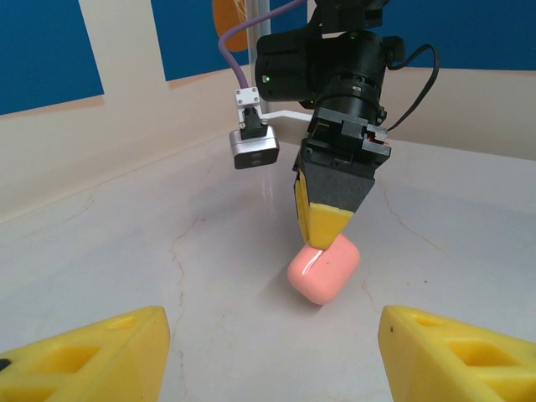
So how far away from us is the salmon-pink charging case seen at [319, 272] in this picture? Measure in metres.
approx. 0.259 m
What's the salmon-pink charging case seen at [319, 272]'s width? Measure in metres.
approx. 0.059 m
